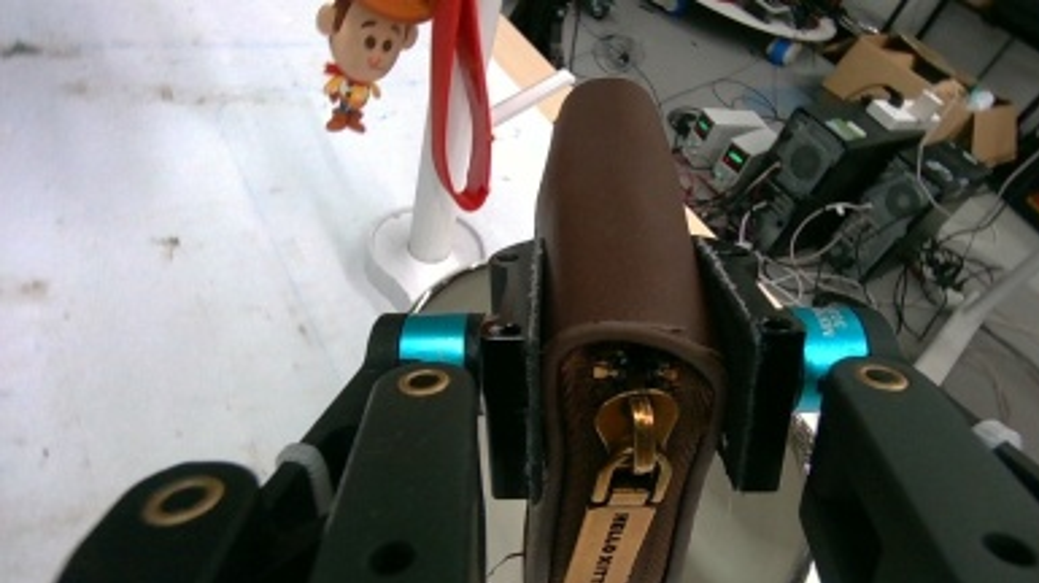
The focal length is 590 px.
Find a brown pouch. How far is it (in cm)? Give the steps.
Location: (630, 373)
Endpoints: (540, 342), (713, 349)
Apparent size = sqrt((713 - 540)^2 + (349 - 342)^2) = 173 px
True size ≈ 2.5 cm
Distance from the camera = focal length * true size / apparent size = 590 * 2.5 / 173 = 8.5 cm
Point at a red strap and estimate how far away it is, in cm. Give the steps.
Location: (454, 47)
Endpoints: (430, 105), (487, 105)
Apparent size = 487 - 430 = 57 px
True size ≈ 2.0 cm
Distance from the camera = focal length * true size / apparent size = 590 * 2.0 / 57 = 20.7 cm
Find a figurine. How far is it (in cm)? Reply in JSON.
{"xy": [368, 28], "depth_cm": 20.5}
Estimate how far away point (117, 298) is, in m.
0.238
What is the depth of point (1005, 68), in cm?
248.9
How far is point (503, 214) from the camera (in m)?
0.342
